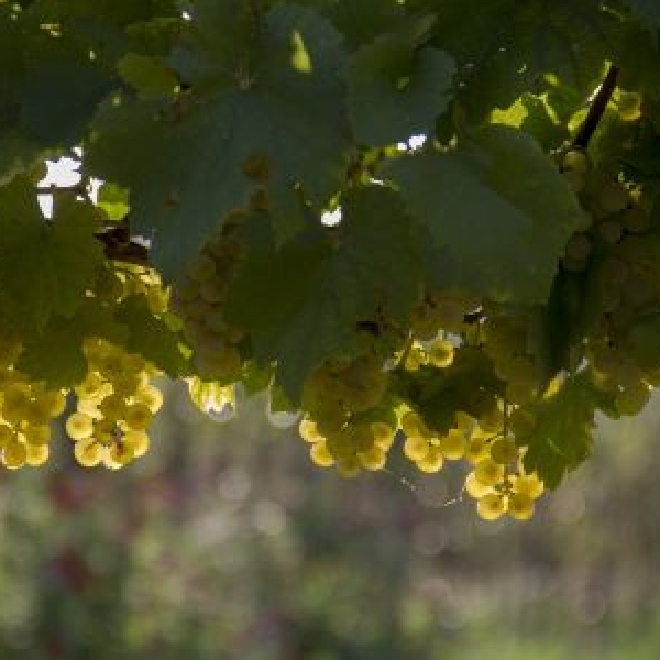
Prompt: open gripper how much for the grape leaf at (229, 130) (meters)? Just the number.
Response: 0.12

Prompt: Tell me the distance from the viewpoint to the grape stem at (597, 108). (in meters) Just the number.
Response: 1.32

Prompt: Estimate, in the real 3D scene, the distance from the grape leaf at (229, 130) to the grape stem at (597, 108). (in meters) Just the number.
Response: 0.27

